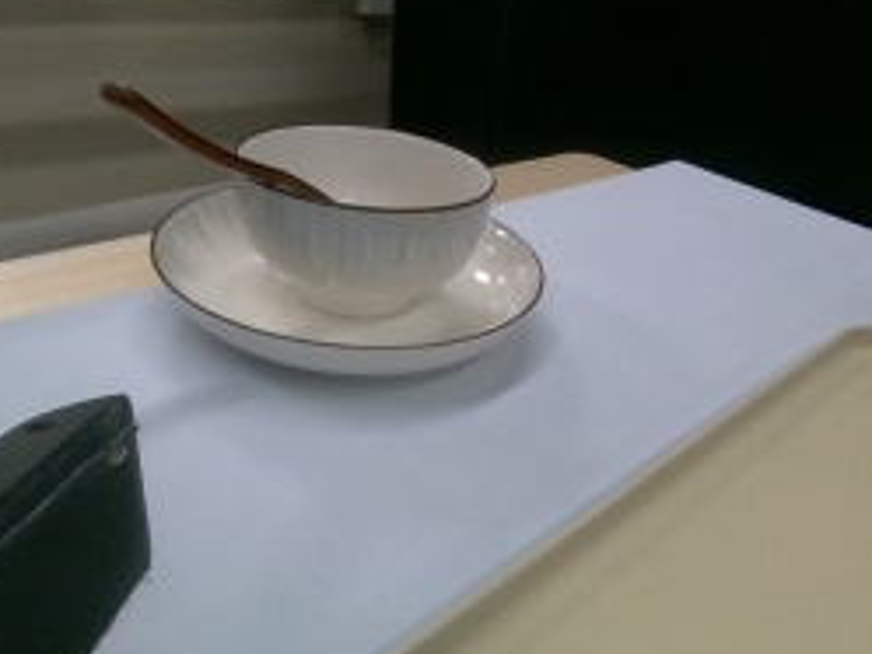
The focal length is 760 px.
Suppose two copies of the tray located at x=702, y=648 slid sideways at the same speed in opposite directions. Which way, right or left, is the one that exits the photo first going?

Right

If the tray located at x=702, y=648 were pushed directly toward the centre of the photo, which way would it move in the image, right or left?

Left

